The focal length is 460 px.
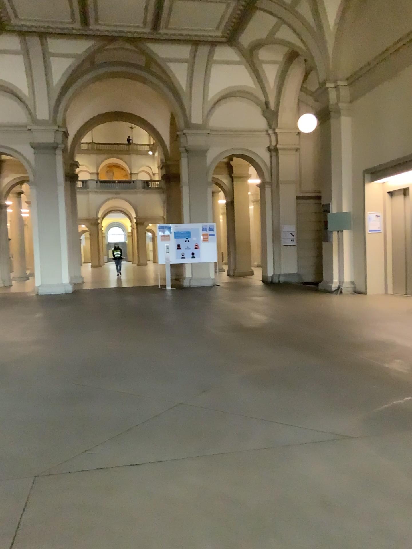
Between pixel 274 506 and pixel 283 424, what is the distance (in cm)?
86

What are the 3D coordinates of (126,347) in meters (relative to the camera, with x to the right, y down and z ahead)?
(-0.83, 0.83, 4.82)

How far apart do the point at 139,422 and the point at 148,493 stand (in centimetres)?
83

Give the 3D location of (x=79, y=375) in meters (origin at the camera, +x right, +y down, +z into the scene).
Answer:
(-1.06, 0.90, 3.85)

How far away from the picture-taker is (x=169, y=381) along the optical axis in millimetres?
3594

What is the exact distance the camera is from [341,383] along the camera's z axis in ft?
11.1

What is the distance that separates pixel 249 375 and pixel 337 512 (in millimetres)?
1972

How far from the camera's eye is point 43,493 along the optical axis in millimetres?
1966

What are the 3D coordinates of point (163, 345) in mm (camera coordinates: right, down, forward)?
(-448, 820, 4871)

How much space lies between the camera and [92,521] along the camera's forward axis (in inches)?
68.9

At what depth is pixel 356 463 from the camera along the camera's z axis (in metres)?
2.14

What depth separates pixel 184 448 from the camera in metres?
2.37

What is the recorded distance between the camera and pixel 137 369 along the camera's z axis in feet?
13.1

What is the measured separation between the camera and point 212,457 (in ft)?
7.40

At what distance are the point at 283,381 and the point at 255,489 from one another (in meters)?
1.62

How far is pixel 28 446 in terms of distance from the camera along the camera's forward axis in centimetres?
246
